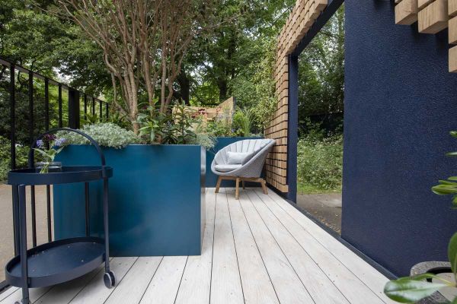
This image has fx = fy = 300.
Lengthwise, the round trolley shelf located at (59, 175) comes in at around 0.45 meters.
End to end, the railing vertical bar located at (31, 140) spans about 1.02 meters.
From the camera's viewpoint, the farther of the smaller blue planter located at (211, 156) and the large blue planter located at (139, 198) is the smaller blue planter.
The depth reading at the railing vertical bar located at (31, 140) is 1.63 meters.
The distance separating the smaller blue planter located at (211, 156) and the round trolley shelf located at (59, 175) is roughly 3.15 meters.
